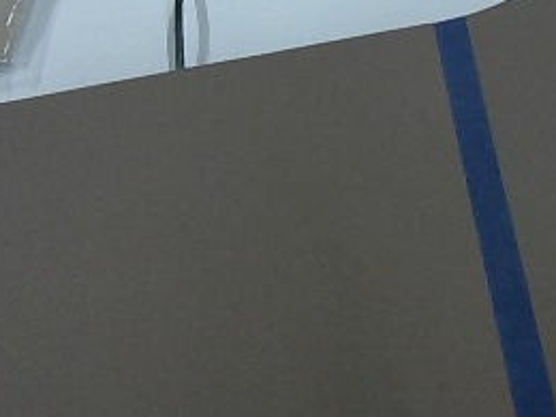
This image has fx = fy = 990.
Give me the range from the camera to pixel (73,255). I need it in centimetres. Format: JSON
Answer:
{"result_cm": 29.6}
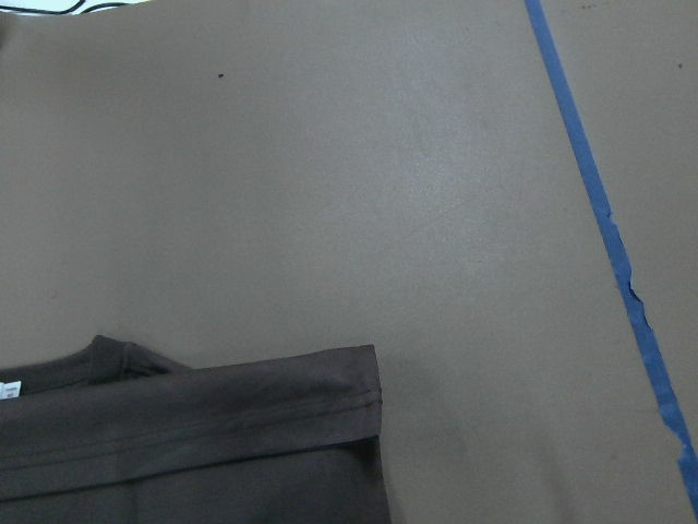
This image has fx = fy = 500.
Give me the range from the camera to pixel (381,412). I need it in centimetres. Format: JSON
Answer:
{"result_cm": 26.5}
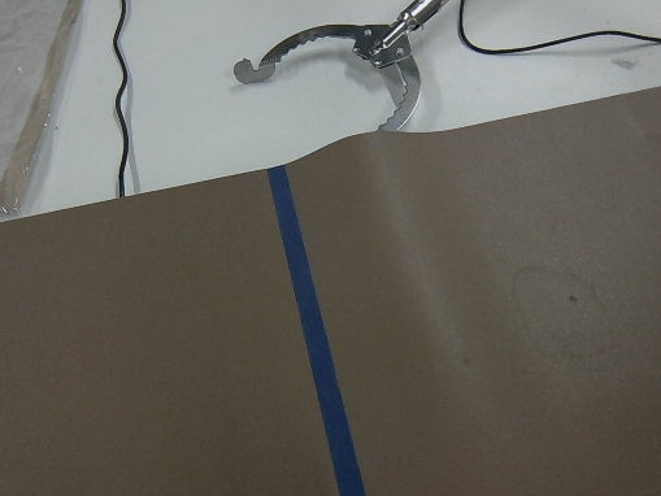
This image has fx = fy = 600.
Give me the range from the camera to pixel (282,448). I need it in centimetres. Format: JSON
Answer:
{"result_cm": 25.1}
